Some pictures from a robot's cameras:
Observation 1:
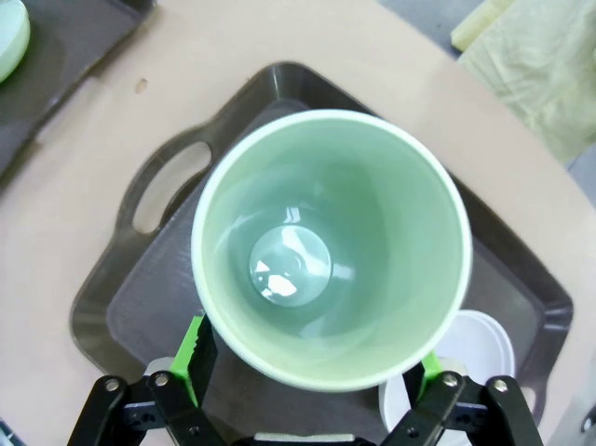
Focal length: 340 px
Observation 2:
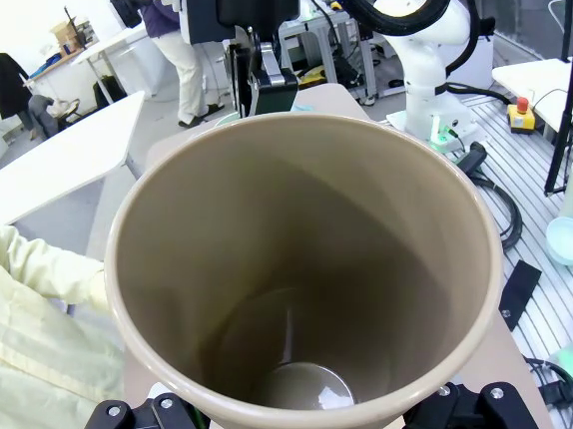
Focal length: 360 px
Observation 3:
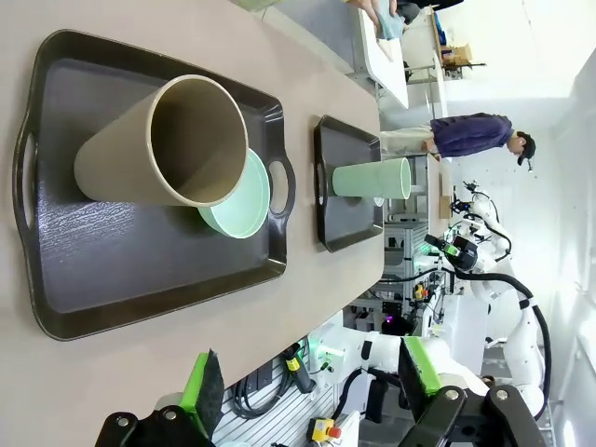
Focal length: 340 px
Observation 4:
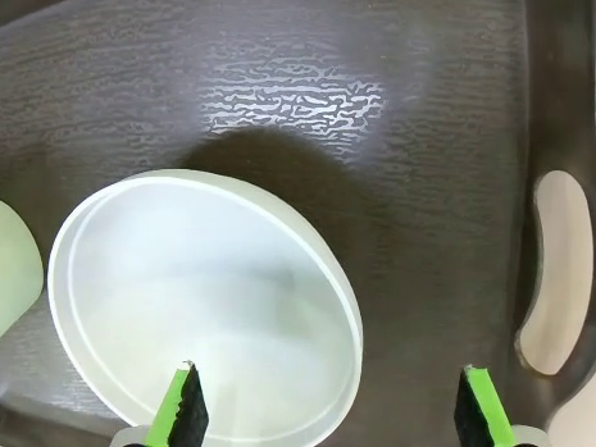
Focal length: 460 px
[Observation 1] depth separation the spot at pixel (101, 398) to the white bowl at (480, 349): 15.8 centimeters.
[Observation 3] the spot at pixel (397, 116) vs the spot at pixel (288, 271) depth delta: 331.8 centimeters.
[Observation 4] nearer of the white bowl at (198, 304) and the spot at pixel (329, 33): The spot at pixel (329, 33).
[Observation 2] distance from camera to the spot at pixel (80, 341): 50.6 centimeters.
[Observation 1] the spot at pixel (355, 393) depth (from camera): 25.0 centimeters.
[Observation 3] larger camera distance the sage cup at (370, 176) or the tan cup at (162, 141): The sage cup.
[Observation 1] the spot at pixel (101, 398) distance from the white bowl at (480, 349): 26.2 centimeters.
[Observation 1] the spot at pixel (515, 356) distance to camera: 27.5 centimeters.
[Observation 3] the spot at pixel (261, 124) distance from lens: 51.9 centimeters.
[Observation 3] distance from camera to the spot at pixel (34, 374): 22.6 centimeters.
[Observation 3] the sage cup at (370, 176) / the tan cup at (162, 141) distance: 48.6 centimeters.
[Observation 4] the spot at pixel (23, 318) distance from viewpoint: 24.3 centimeters.
